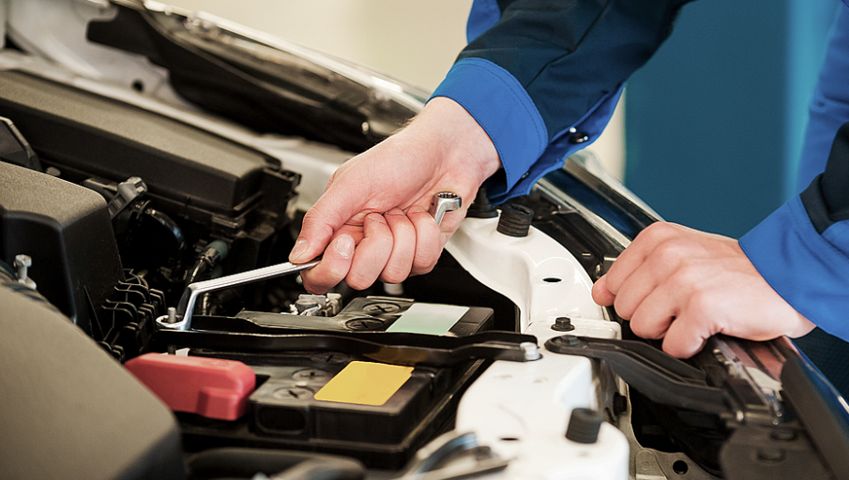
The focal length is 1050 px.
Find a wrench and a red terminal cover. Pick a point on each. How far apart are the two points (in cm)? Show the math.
Wrench: at (266, 273), depth ≈ 86.2 cm
Red terminal cover: at (197, 383), depth ≈ 69.4 cm
Gap in the image plane ≈ 7.1 cm
Depth gap = 86.2 - 69.4 = 16.8 cm
Distance = √(gap in the image plane² + depth gap²) = √(7.1² + 16.8²) = 18.2 cm
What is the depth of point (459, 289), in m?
1.025
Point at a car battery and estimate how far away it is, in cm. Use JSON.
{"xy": [342, 387], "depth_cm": 70.2}
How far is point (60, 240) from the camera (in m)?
0.752
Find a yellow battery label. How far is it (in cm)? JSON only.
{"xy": [365, 383], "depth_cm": 70.7}
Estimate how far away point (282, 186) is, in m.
1.058
